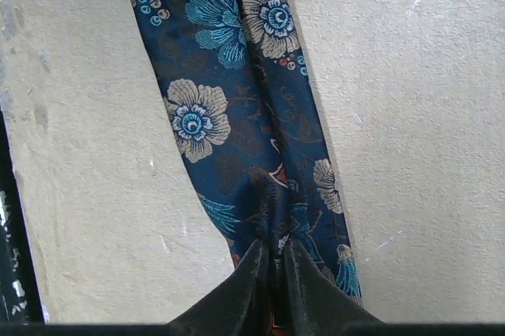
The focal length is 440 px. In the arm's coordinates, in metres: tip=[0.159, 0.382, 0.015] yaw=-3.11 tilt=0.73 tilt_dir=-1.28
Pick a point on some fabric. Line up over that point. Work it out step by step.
Fabric: pixel (209, 1)
Where the gripper would land: (280, 242)
Offset right in the image ≈ -0.020 m
Offset up in the image ≈ 0.079 m
Image right, in the arm's axes = (cos(yaw), sin(yaw)) = (cos(-3.11), sin(-3.11)) = (-1.000, -0.032)
Image up, in the arm's axes = (-sin(yaw), cos(yaw)) = (0.032, -1.000)
Move = offset right × image right + offset up × image up = -0.020 × (-1.000, -0.032) + 0.079 × (0.032, -1.000) = (0.023, -0.078) m
Goal = tip + move = (0.159, 0.382) + (0.023, -0.078) = (0.182, 0.304) m
Distance to move = √(0.023² + (-0.078)²) = 0.081 m
Lined up before the move (within 0.02 m)? 0.081 ≥ 0.02, so no
